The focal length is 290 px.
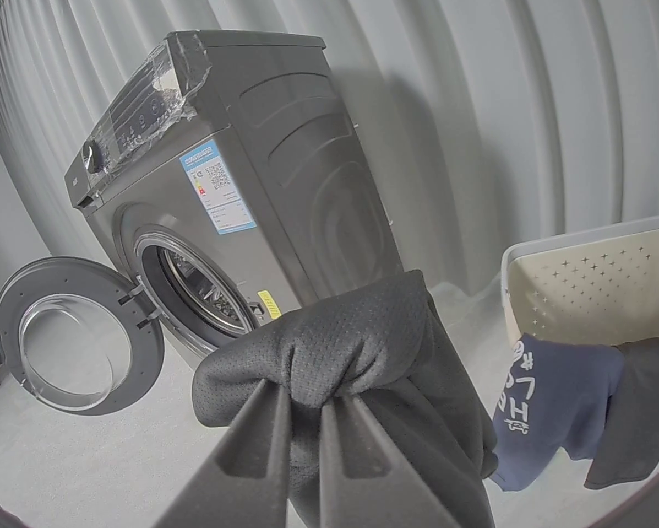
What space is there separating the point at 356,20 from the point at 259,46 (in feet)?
1.530

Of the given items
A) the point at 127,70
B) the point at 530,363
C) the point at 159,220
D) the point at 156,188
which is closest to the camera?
the point at 530,363

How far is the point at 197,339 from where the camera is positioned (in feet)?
2.171

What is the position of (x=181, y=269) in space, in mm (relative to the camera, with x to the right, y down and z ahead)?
(-392, 23, 707)

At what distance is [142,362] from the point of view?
0.658m

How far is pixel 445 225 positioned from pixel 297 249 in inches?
24.16

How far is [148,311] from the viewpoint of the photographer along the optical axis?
2.124 feet

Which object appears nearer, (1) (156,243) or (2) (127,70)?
(1) (156,243)

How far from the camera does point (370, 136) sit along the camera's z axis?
28.68 inches

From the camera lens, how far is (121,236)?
54.0 centimetres

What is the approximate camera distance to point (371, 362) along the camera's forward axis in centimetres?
7.7

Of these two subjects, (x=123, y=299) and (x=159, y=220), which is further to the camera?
(x=123, y=299)

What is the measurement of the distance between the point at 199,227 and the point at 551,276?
2.100ft

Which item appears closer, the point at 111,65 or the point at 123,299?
the point at 123,299

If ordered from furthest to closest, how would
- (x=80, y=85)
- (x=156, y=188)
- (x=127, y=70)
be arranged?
(x=80, y=85) → (x=127, y=70) → (x=156, y=188)

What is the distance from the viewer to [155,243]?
46.4 cm

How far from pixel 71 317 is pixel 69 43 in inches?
54.82

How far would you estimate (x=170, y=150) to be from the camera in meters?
0.302

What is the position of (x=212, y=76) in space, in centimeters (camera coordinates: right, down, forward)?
(-12.7, -20.4, 25.5)

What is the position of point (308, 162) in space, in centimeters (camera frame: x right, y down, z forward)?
(-3.0, -15.2, 41.3)

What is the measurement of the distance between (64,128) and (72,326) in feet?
5.101

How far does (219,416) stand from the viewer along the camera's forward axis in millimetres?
95

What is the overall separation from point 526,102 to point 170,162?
747 mm
